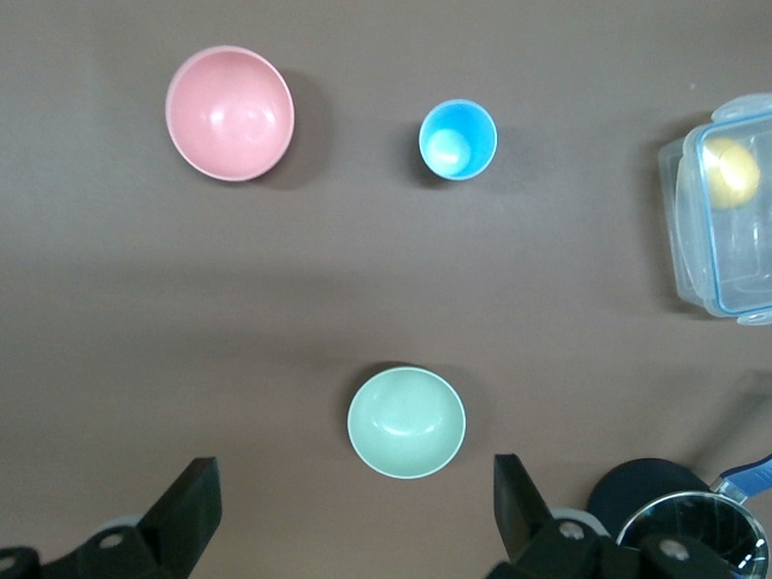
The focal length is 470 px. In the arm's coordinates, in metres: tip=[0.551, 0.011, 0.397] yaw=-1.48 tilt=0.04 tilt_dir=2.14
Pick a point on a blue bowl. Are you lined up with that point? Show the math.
Blue bowl: pixel (456, 138)
Spot straight below the gripper: (389, 296)
Gap right in the image ≈ 0.076 m
Gap up in the image ≈ 0.177 m
Image right, in the arm's axes = (cos(yaw), sin(yaw)) = (cos(-1.48), sin(-1.48)) = (0.091, -0.996)
Image up, in the arm's axes = (-sin(yaw), cos(yaw)) = (0.996, 0.091)
Move = gap right × image right + gap up × image up = 0.076 × (0.091, -0.996) + 0.177 × (0.996, 0.091) = (0.183, -0.060) m
Goal = tip + move = (0.551, 0.011) + (0.183, -0.060) = (0.734, -0.049) m
Length of the move = √(0.183² + (-0.060)²) = 0.193 m
Lined up (within 0.02 m)? 0.193 ≥ 0.02, so no
